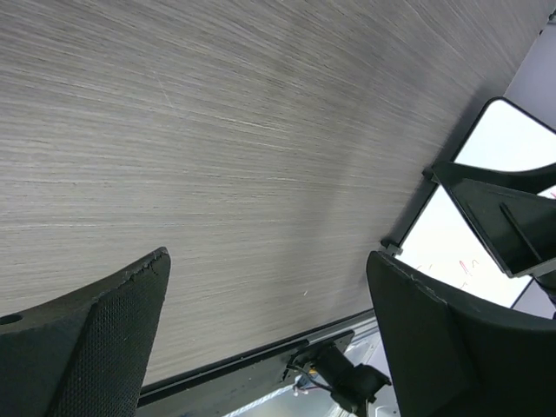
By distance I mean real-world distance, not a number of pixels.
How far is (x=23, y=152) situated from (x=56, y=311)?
0.185m

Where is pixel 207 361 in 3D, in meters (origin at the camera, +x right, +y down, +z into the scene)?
(-0.098, 0.207, 0.464)

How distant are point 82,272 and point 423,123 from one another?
48.6 cm

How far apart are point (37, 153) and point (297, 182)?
0.831ft

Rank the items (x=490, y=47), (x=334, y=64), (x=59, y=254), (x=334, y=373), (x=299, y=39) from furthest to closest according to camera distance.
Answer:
(x=334, y=373)
(x=490, y=47)
(x=334, y=64)
(x=299, y=39)
(x=59, y=254)

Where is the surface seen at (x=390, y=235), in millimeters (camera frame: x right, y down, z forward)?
(209, 48, 638)

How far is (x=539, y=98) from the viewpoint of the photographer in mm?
698

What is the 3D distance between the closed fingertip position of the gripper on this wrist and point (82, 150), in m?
0.172

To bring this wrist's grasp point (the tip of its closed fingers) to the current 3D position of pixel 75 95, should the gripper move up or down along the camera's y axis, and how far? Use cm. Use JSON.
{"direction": "up", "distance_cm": 9.3}

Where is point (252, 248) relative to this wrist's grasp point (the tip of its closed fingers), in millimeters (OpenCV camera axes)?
(-28, 26, 256)

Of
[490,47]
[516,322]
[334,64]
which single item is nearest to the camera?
[516,322]

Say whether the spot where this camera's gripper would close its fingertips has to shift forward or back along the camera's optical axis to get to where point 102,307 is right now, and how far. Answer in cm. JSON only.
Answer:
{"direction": "back", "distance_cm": 6.1}

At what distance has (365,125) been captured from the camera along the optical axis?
0.429m

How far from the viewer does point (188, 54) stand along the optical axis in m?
0.251

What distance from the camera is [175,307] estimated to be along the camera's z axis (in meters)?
0.373

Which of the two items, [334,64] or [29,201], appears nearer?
[29,201]

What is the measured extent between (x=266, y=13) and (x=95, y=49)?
5.30 inches

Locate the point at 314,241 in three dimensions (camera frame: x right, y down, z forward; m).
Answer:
(0.051, 0.045, 0.486)

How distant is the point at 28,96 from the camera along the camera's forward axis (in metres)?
0.204

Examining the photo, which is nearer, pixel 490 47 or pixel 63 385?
pixel 63 385

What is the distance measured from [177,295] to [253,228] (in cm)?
10.9

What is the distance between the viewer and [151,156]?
272 millimetres

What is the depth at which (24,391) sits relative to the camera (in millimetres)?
62

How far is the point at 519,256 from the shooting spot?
0.254 m

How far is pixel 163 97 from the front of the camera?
0.256 m

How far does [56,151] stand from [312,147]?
24.8 cm

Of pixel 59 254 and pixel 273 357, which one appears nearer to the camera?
pixel 59 254
